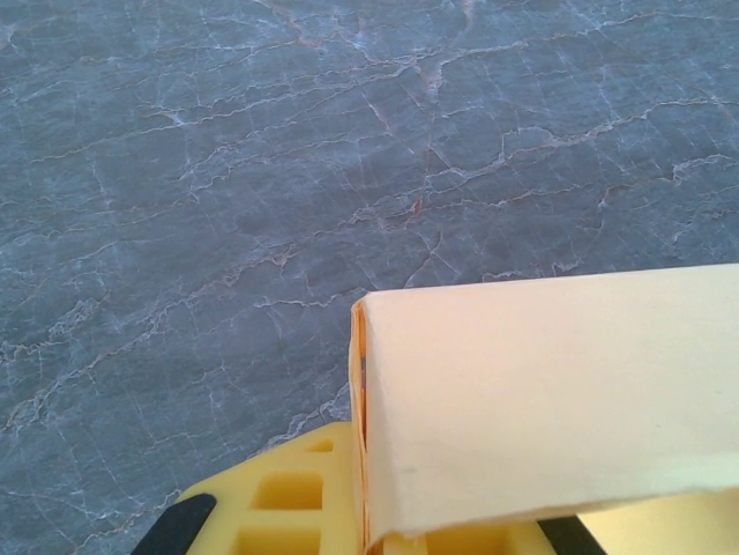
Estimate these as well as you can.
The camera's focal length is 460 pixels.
Where in the image can you see the paper box? (543, 394)
Camera-to-pixel (642, 174) range, in centimeters? Don't use digits. Twenty-four centimetres.
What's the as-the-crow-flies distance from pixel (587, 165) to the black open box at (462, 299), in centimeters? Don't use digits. Not in view.
